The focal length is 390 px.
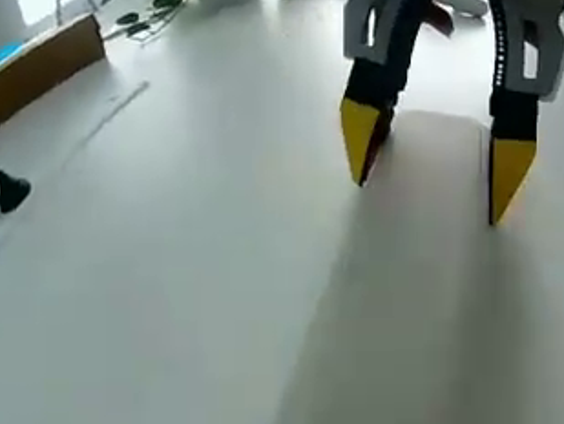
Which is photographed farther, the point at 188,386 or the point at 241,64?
the point at 241,64

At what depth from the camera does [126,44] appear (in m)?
0.683

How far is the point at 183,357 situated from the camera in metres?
0.155

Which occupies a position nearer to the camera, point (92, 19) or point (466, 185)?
point (466, 185)

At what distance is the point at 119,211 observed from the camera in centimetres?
24.6

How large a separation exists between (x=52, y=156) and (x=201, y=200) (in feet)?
0.797

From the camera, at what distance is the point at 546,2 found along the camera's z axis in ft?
0.378

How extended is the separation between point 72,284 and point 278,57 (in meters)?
0.307

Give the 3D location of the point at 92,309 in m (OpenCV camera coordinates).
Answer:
(-0.105, 0.046, 0.188)

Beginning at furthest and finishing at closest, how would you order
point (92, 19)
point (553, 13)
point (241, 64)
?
point (92, 19) → point (241, 64) → point (553, 13)

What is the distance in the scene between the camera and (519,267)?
153mm

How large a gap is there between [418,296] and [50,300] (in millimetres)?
207

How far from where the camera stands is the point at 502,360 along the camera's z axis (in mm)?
123

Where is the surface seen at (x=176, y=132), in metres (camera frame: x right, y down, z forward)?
(-0.088, -0.068, 0.310)

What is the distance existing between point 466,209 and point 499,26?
97 mm

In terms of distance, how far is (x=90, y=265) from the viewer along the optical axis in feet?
0.702

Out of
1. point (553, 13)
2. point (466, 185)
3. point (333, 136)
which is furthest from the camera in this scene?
point (333, 136)

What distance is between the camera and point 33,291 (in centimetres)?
21.1

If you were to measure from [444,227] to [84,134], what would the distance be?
0.361 m

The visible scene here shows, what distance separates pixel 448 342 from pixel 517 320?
0.110 feet

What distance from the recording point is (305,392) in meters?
0.133

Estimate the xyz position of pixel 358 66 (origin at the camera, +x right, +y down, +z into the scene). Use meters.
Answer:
(0.034, -0.071, 0.176)

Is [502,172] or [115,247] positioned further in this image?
[115,247]
